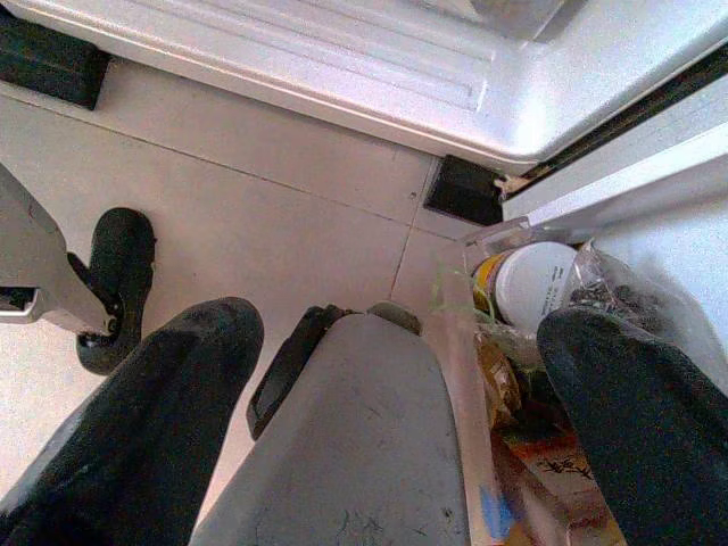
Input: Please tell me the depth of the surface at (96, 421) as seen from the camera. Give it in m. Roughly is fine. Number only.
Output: 0.06
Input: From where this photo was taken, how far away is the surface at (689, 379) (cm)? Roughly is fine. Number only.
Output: 7
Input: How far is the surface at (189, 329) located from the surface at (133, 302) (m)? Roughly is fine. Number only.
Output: 0.53
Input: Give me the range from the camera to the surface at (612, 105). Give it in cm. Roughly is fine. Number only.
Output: 32
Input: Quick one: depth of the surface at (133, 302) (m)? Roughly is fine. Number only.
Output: 0.55
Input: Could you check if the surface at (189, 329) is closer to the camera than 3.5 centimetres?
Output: no
